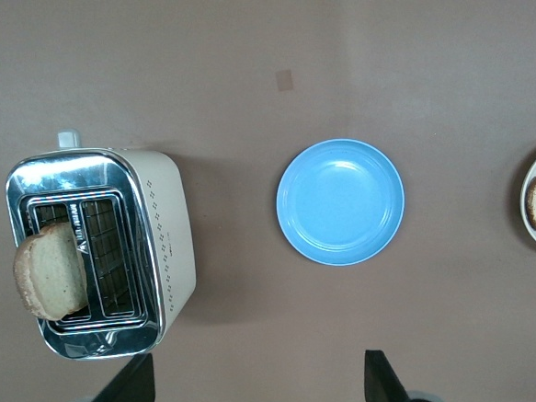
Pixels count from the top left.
Depth aside, aligning with the toaster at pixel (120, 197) needs a move of 0.17 m to the left and 0.07 m up.
Measured at the fingertips, my distance to the slice at pixel (49, 270) is 0.33 m.
Moving straight along its axis, the tool tip reaches the level of the toaster after 0.23 m.
Aligning the TCP with the plate at pixel (341, 189) requires a shift to the right.
To line up on the plate at pixel (341, 189), the camera view shows the gripper should go up.
